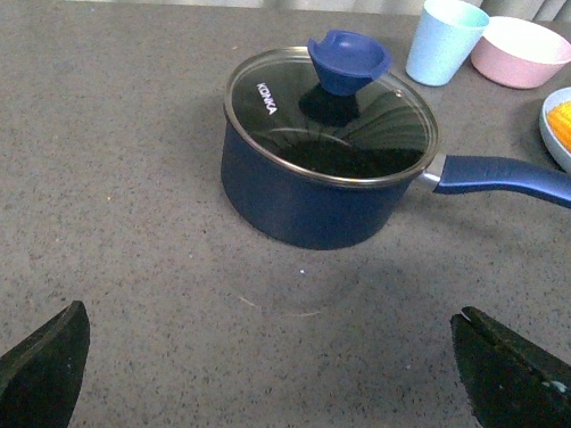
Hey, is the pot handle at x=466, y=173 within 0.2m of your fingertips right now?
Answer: No
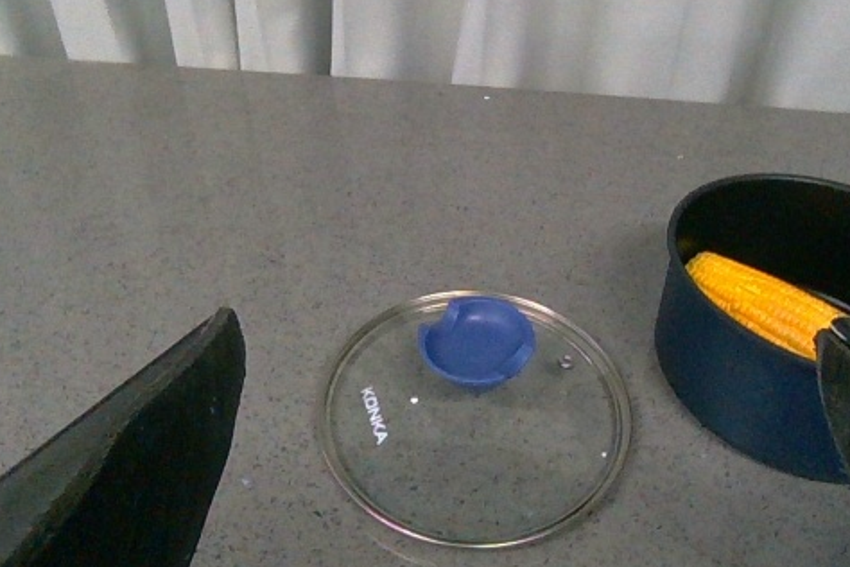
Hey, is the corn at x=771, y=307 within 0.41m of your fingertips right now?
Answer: Yes
